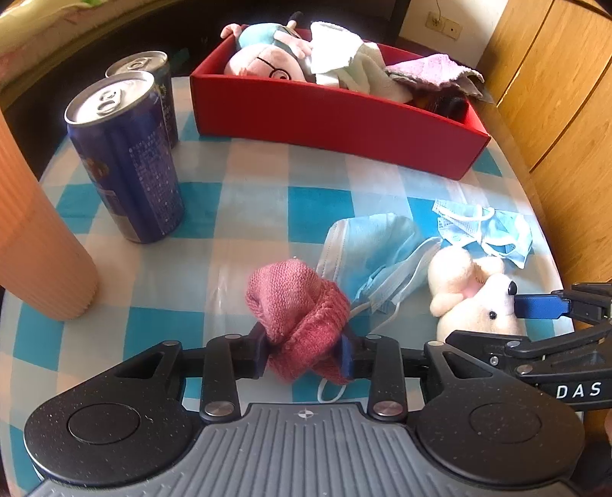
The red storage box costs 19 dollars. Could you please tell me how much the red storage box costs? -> 19 dollars
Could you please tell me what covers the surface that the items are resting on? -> A blue and white checkered tablecloth.
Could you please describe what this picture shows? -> A black robotic gripper holds a bunched pink cloth above a table with face masks, drink cans, plush toys and a red box of soft items.
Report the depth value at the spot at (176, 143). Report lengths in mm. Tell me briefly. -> 241 millimeters from the camera.
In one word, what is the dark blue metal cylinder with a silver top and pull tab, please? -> Can
